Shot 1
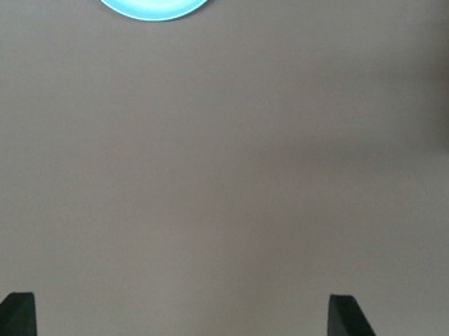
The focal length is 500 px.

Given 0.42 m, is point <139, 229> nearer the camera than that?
nope
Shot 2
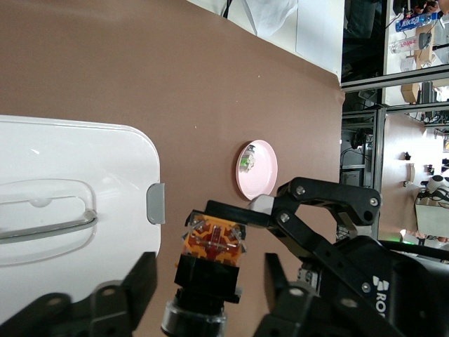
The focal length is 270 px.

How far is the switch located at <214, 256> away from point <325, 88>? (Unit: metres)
1.103
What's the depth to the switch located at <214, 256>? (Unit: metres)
0.141
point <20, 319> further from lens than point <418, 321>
nope
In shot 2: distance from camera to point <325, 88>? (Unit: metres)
1.094
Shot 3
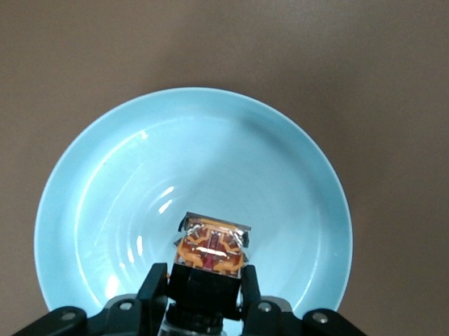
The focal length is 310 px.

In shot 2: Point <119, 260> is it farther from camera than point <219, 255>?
yep
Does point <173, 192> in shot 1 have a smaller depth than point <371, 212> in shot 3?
nope
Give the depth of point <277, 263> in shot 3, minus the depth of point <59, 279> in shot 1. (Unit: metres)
-0.487
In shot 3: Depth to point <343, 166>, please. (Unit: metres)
0.204
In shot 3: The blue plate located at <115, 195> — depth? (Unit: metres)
0.190
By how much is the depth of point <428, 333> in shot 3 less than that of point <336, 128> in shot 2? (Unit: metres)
0.975
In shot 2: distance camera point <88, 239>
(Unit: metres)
0.356
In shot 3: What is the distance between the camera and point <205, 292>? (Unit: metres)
0.137
